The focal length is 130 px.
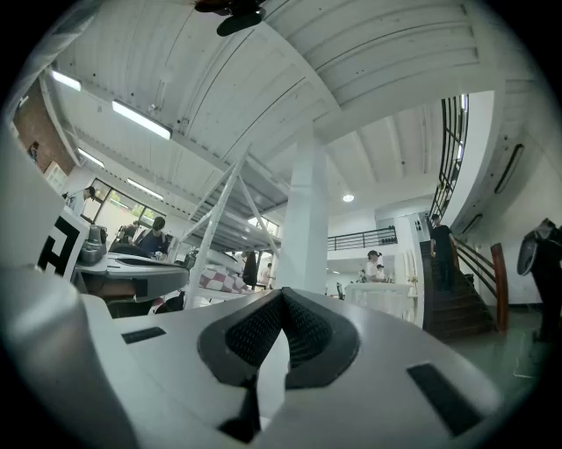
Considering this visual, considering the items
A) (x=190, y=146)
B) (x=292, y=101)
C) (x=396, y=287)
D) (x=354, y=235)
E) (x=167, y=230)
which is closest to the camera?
(x=396, y=287)

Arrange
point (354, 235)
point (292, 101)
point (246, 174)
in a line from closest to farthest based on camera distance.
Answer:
point (246, 174) → point (292, 101) → point (354, 235)

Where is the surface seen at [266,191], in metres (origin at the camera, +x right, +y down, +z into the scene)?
(-0.131, -0.279, 1.146)

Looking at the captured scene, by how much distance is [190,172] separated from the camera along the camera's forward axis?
244.3 centimetres

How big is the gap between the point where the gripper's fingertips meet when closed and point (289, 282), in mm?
639

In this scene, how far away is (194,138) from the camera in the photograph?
1.684 meters

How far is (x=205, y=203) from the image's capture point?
4.893 feet

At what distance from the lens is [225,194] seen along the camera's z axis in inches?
25.91

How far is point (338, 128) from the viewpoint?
1187 millimetres

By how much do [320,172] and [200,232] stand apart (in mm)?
1244

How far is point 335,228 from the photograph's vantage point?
20.707ft

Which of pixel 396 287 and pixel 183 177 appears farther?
pixel 183 177

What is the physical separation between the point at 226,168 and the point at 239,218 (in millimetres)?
1815

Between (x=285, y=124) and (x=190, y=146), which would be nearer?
(x=285, y=124)

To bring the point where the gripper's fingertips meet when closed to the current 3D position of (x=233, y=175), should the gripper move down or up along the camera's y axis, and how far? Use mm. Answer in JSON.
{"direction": "up", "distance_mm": 326}

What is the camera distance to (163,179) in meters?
2.695

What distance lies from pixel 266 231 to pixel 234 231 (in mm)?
293

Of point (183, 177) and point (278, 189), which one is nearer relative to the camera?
point (278, 189)

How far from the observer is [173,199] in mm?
3502

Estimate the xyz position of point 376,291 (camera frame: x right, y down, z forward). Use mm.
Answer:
(598, 432, 678)

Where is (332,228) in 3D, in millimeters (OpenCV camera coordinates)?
(2582, 267, 6467)

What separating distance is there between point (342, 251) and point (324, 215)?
5.589 meters

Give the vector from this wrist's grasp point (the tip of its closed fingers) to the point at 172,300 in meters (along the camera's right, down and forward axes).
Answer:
(-0.463, 0.281, 0.323)

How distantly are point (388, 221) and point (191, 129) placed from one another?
6.740 meters

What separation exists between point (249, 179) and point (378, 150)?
4.095 m

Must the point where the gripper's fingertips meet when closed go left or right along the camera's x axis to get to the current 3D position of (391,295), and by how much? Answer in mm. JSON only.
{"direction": "right", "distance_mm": 709}

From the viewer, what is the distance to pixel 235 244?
52.59 inches
